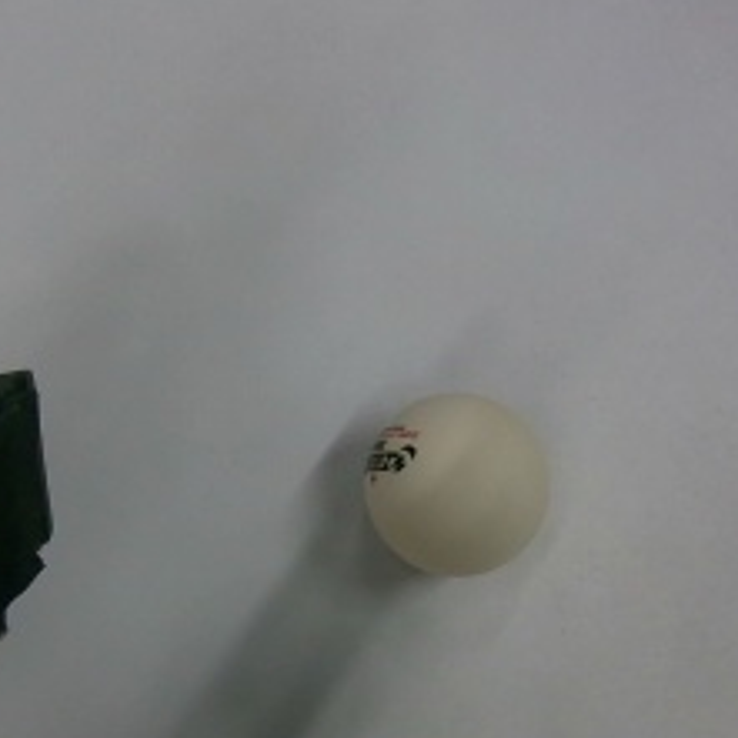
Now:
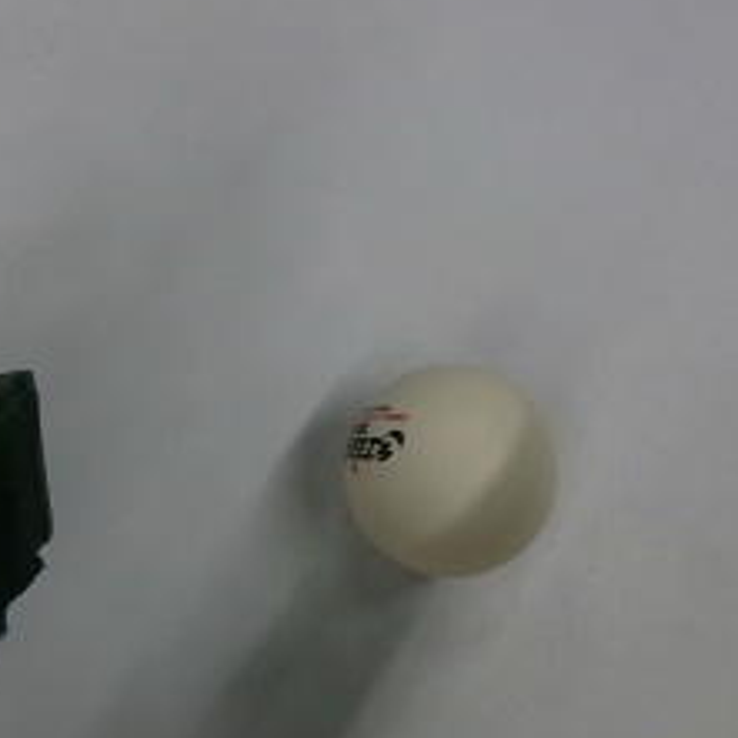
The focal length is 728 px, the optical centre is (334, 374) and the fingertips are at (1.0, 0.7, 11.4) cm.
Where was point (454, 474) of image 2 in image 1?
[460, 483]
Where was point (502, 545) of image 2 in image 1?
[504, 547]
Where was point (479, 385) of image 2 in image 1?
[482, 409]
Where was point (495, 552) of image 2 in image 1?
[498, 553]
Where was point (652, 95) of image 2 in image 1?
[638, 152]
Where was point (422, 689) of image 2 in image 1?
[429, 678]
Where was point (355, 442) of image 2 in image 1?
[373, 457]
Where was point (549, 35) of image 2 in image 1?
[544, 99]
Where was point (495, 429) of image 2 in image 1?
[496, 444]
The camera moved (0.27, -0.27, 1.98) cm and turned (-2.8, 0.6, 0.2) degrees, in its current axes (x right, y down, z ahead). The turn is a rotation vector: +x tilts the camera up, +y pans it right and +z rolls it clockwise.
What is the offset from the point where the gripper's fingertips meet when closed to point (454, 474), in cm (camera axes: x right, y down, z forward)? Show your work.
In image 1: (460, 483)
Lens distortion: small
Corrected for the turn = (460, 483) rotated by (2.8, -0.6, -0.2) degrees = (452, 446)
Shift in y = 446 - 474 = -28 px
Pixels from centre = 446 - 374 = 72 px
Depth = (focal length · move down - pixels from centre · move ahead) / shift = (728 · (-0.27) - 72 · 1.98) / (-28) = (-196.56 - 142.56) / (-28) = -339.12 / (-28) = 12.1 cm
Right of the camera = (x - centre x) · depth / focal length = (454 - 334) · 12.1 / 728 = 2.0 cm
Down from the camera = (y - centre y) · depth / focal length = (474 - 374) · 12.1 / 728 = 1.7 cm
Offset = (right, down, depth) - fingertips = (2.0, 1.7, 12.1) - (1.0, 0.7, 11.4) = (1.0, 1.0, 0.7) cm
Between the fingers? maybe
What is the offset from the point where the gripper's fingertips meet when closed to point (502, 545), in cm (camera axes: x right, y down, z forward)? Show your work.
In image 1: (504, 547)
Lens distortion: small
Corrected for the turn = (504, 547) rotated by (2.8, -0.6, -0.2) degrees = (495, 509)
Shift in y = 509 - 545 = -36 px
Pixels from centre = 509 - 374 = 135 px
Depth = (focal length · move down - pixels from centre · move ahead) / shift = (728 · (-0.27) - 135 · 1.98) / (-36) = (-196.56 - 267.3) / (-36) = -463.86 / (-36) = 12.9 cm
Right of the camera = (x - centre x) · depth / focal length = (502 - 334) · 12.9 / 728 = 3.0 cm
Down from the camera = (y - centre y) · depth / focal length = (545 - 374) · 12.9 / 728 = 3.0 cm
Offset = (right, down, depth) - fingertips = (3.0, 3.0, 12.9) - (1.0, 0.7, 11.4) = (2.0, 2.3, 1.5) cm
Between the fingers? no
